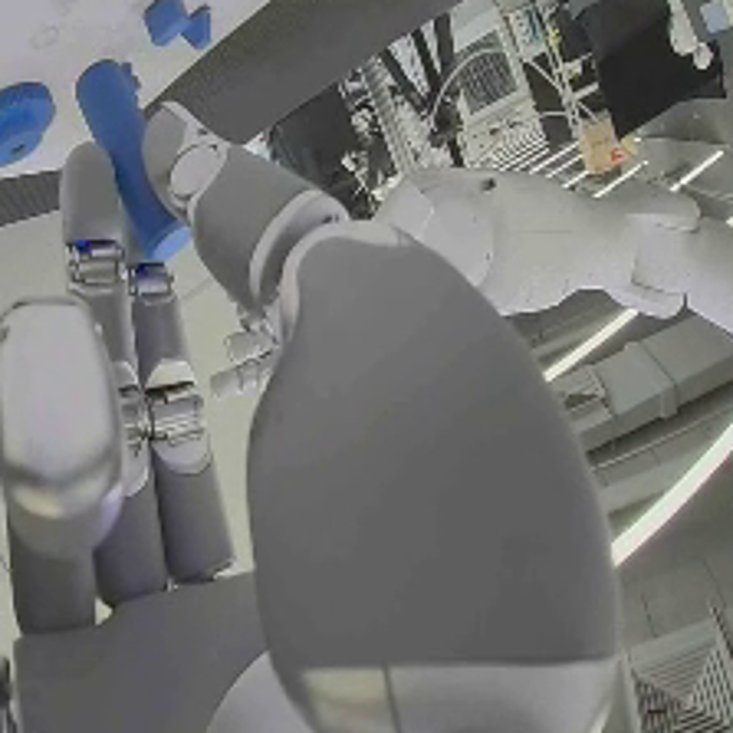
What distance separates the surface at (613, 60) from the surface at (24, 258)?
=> 355.6 cm
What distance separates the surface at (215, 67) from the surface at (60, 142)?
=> 15.0 cm
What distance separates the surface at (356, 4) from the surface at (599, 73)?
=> 325.8 cm
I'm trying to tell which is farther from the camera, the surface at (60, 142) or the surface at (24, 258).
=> The surface at (24, 258) is further away.
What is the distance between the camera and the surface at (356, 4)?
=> The depth is 38.6 cm.
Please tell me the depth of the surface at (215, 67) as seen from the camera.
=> That's 34.0 cm.
